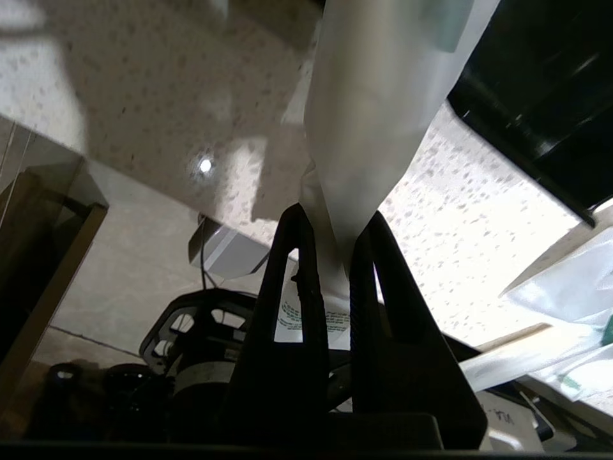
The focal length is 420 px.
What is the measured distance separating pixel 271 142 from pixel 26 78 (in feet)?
0.33

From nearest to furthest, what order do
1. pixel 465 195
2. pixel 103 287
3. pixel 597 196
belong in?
pixel 597 196 < pixel 465 195 < pixel 103 287

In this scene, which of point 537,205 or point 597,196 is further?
point 537,205

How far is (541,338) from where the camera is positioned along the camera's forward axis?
0.925 feet

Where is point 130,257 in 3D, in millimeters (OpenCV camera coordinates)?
(-540, 86, 1263)

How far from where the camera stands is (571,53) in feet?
0.55

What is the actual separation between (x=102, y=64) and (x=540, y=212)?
0.22m

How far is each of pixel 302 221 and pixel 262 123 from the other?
0.245 feet

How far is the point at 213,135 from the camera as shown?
0.18 m

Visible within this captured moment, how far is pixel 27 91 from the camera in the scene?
0.547 feet

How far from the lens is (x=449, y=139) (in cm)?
19.1

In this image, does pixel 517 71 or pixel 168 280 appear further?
pixel 168 280

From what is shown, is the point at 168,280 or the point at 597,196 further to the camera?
the point at 168,280

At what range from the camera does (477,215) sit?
0.22 meters

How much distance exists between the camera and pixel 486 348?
0.30 metres

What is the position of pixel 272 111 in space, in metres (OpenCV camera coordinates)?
(-0.014, -0.050, 0.177)

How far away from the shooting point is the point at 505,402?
21.18 inches

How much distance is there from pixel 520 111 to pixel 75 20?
18.3 centimetres

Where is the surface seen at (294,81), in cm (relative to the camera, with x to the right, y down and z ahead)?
(-0.5, -6.0, 16.9)

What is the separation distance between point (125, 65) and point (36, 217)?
0.82 metres

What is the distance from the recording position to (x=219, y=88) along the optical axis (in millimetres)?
169

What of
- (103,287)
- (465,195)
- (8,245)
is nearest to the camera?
(465,195)

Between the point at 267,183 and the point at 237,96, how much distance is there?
0.147 ft
